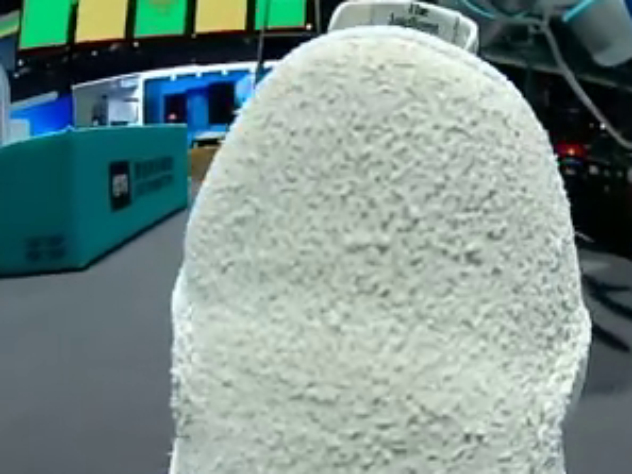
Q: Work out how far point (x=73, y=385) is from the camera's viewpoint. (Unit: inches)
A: 8.2
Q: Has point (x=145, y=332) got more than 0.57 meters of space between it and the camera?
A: no
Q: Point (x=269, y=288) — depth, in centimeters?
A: 6.0
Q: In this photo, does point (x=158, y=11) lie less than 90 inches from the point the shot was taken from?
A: no
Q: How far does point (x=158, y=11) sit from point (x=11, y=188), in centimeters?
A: 539.8
